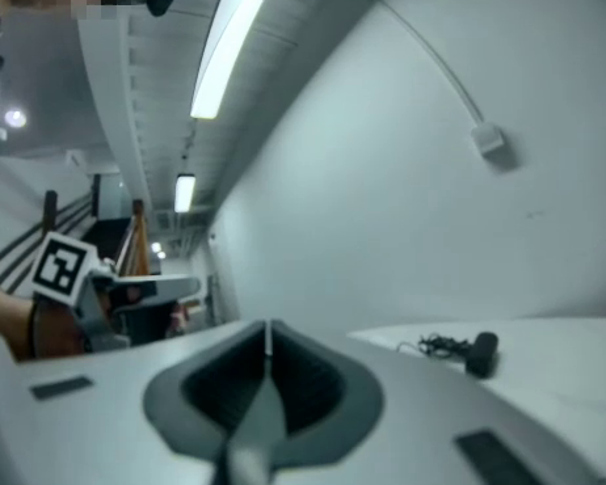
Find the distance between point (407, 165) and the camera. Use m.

0.727 m from the camera.

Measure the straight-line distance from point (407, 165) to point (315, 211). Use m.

It's about 0.595 m.

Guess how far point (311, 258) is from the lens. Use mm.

Roughly 1296 mm.

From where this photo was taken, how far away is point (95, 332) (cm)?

Close to 12.3 cm.

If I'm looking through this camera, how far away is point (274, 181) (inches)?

The camera is 60.1 in from point (274, 181).

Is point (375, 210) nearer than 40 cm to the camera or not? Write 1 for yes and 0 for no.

0

